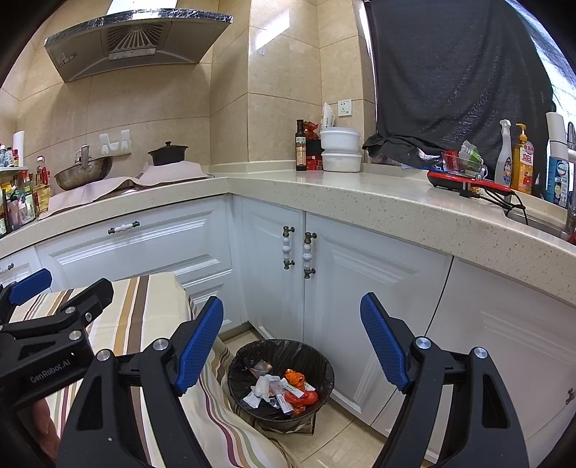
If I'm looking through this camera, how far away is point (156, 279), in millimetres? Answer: The depth is 508 mm.
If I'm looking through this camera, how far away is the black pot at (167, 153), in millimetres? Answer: The depth is 811 mm.
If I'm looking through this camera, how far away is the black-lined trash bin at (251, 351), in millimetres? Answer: The depth is 586 mm.
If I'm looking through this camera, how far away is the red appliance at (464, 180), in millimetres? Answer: The depth is 416 mm.
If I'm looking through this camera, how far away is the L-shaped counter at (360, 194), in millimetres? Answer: The depth is 355 mm.
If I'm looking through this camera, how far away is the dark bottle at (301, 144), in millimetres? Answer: The depth is 908 mm.
